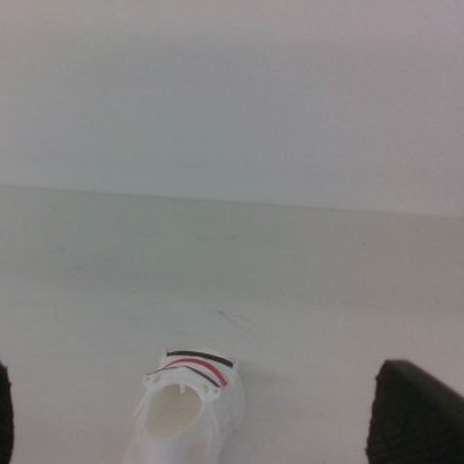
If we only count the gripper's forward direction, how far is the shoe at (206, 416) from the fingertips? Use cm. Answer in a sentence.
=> In the pointing direction, the distance still to close between the jaws and the shoe at (206, 416) is 15.0 centimeters.
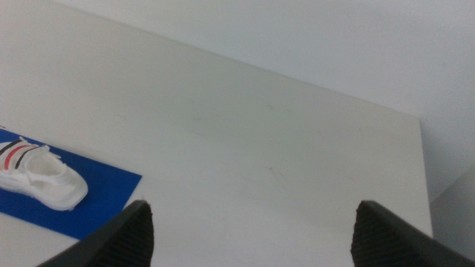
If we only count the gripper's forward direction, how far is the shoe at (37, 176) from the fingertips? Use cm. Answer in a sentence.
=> In the pointing direction, the distance still to close between the jaws and the shoe at (37, 176) is 22.0 centimeters.
